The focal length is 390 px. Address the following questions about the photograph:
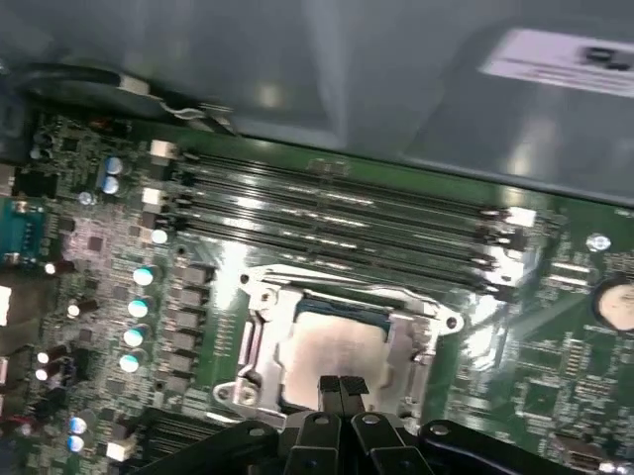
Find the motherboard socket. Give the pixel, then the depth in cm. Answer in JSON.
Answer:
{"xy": [342, 346], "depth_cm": 17.2}

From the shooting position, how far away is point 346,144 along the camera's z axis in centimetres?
16.1

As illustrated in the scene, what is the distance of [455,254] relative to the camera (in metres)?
0.170

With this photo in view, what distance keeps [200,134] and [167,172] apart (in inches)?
1.00

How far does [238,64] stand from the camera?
10.0 centimetres

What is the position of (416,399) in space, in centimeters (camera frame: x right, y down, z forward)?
(4.5, 6.9, 17.3)

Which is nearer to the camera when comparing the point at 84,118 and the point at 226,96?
the point at 226,96

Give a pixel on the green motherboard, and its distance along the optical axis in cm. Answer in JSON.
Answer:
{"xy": [555, 366], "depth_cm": 17.2}

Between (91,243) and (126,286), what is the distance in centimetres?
2.7

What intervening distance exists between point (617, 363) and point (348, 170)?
145 millimetres

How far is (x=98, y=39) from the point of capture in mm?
101

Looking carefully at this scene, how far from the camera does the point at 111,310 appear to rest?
0.190 m

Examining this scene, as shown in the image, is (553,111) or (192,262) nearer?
(553,111)

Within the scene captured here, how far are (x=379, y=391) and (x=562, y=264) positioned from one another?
97mm

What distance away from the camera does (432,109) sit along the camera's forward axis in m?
0.096

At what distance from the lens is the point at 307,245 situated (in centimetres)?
17.7

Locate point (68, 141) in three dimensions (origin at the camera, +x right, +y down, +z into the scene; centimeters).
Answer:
(-11.8, -4.9, 18.7)

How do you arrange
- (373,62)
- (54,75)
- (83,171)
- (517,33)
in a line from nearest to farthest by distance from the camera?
(517,33) < (373,62) < (54,75) < (83,171)

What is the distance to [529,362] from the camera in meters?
0.173
